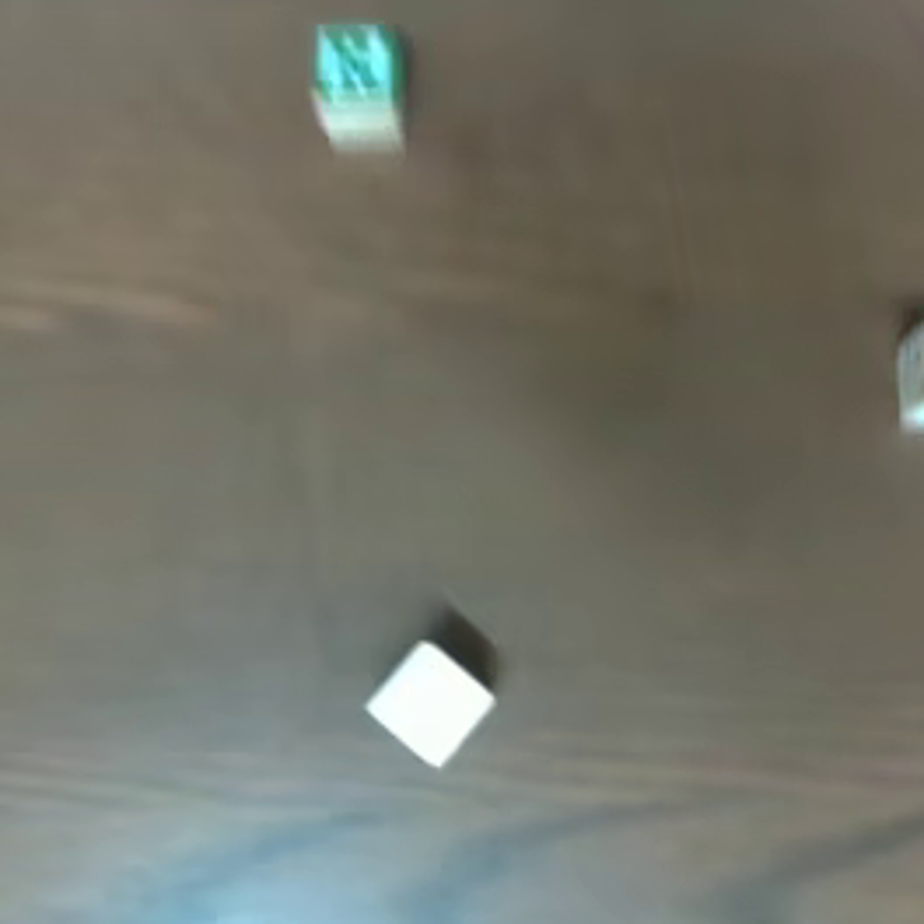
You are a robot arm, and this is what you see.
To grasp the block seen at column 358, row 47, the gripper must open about 3.3 cm.
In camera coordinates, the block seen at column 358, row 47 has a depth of 42.6 cm.
